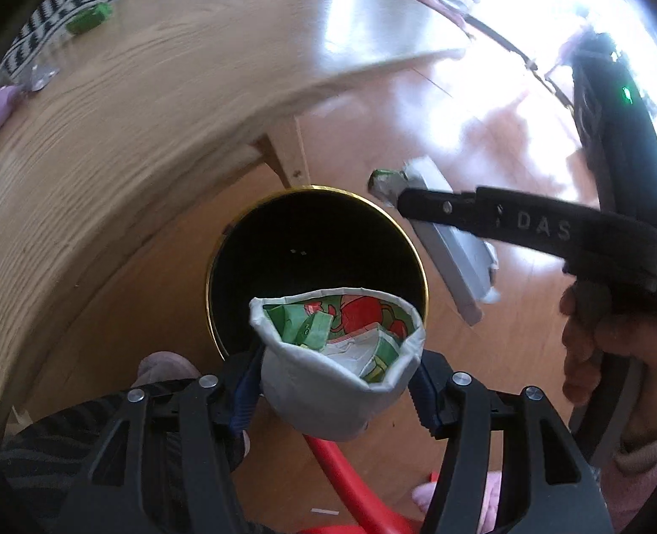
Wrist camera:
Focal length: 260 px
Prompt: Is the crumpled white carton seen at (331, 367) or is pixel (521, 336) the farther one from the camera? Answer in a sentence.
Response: Ranking the crumpled white carton seen at (331, 367) and pixel (521, 336) by depth, the farther comes out as pixel (521, 336).

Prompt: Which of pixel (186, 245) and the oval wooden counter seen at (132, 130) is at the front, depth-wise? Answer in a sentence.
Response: Pixel (186, 245) and the oval wooden counter seen at (132, 130) differ in depth, and the closer of them is the oval wooden counter seen at (132, 130).

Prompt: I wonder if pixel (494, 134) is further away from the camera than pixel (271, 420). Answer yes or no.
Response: Yes

